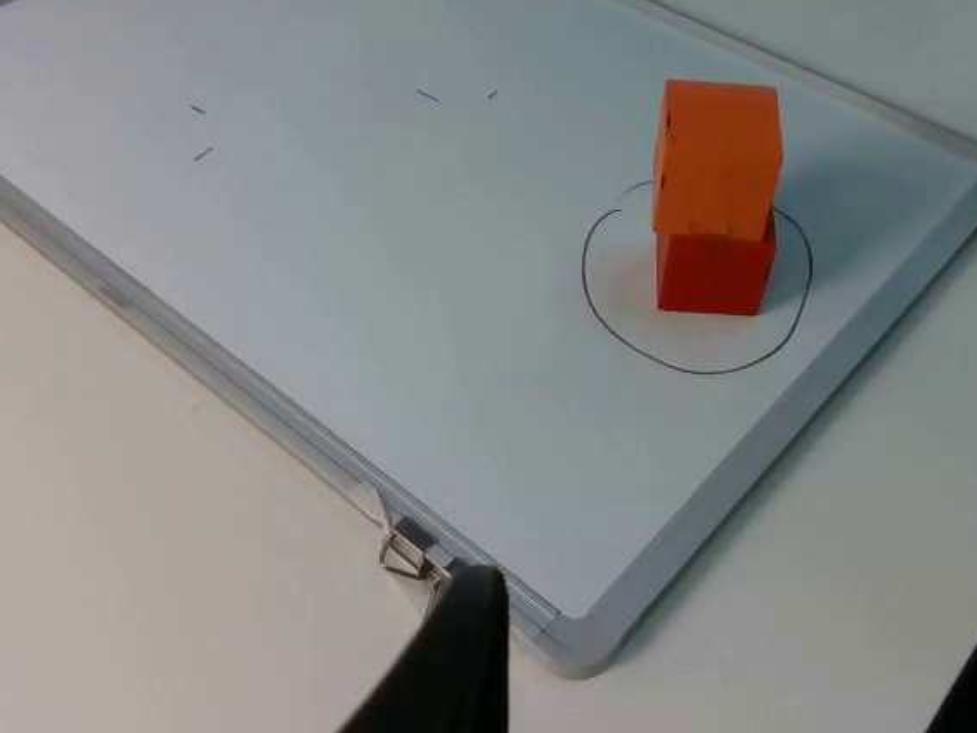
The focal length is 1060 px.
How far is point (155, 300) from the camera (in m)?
0.53
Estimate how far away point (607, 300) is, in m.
0.53
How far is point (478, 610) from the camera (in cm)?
10.2
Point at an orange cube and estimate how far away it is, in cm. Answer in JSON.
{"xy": [719, 139], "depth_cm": 45.3}
